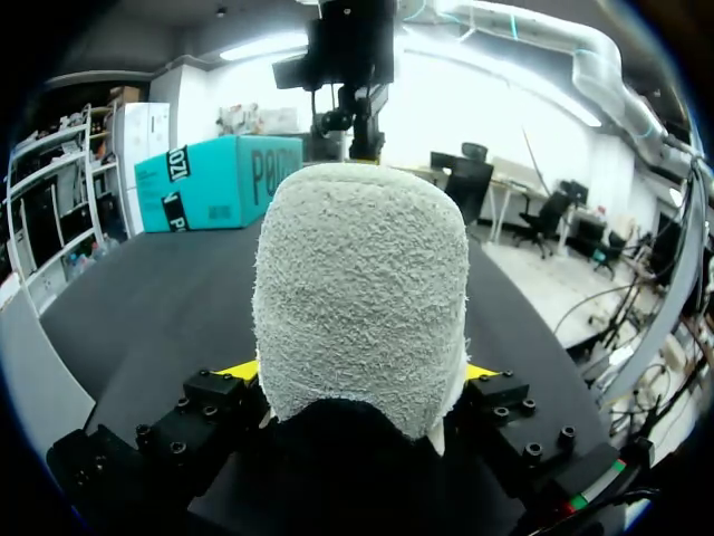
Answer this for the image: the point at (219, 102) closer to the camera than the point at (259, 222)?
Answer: No
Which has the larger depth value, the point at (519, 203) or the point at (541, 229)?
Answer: The point at (519, 203)
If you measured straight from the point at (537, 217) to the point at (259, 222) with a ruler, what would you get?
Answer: 10.4 ft
